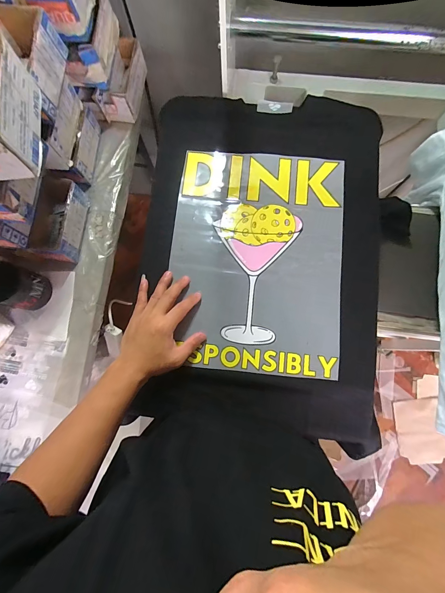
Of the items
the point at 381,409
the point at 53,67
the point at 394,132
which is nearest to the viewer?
the point at 53,67

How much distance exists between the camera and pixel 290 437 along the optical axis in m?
0.436

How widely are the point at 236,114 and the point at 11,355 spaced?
67.1cm

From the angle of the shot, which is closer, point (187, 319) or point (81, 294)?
point (187, 319)

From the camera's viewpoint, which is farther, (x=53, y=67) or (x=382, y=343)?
(x=382, y=343)

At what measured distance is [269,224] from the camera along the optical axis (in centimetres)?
49.4

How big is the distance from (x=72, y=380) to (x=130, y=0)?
85.3cm

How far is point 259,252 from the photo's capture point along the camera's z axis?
483mm

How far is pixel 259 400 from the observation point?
0.443 meters

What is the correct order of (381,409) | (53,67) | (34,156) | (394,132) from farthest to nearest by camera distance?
1. (381,409)
2. (394,132)
3. (53,67)
4. (34,156)

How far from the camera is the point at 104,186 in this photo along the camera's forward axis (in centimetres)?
65.3

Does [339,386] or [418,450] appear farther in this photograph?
[418,450]

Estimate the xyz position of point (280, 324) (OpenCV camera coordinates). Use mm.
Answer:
(95, 45, 461)

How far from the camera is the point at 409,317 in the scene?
1.806 ft

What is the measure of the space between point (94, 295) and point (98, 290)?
1.5 centimetres

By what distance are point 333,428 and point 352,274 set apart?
0.824 ft

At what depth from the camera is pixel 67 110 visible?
1.822ft

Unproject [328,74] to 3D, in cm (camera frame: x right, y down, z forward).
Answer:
(26.4, -55.5, 70.5)

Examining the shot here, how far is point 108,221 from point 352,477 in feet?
4.510

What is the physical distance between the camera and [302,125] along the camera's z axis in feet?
1.751

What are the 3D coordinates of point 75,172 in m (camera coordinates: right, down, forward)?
(-0.314, -0.266, 0.604)

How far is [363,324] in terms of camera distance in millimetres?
462

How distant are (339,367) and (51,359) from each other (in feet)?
1.873
